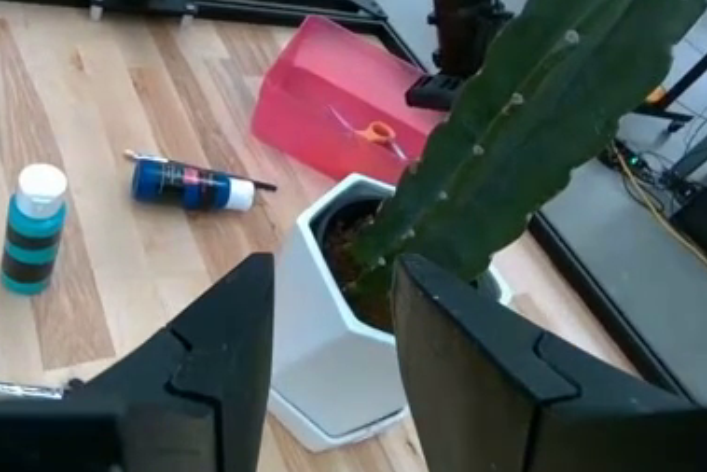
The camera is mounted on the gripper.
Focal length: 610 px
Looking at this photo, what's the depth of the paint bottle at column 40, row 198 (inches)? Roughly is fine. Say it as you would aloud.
Fourteen inches
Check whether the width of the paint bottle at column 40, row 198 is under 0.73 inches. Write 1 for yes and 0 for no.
0
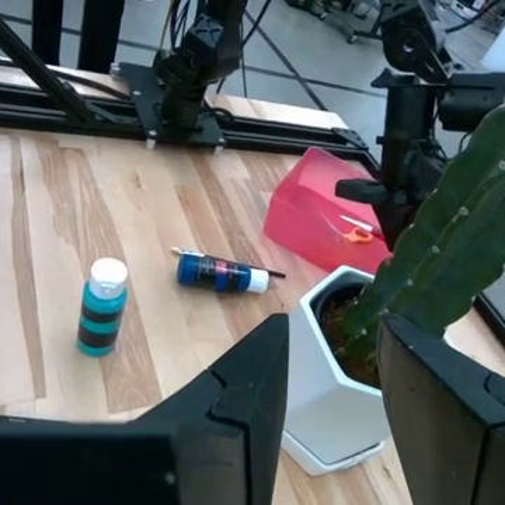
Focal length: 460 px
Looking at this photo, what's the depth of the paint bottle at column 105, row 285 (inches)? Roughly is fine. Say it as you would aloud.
Fourteen inches
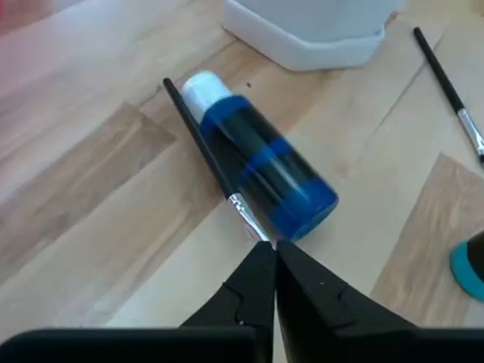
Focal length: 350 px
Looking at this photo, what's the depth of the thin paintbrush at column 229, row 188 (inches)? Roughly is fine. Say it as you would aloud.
Seven inches
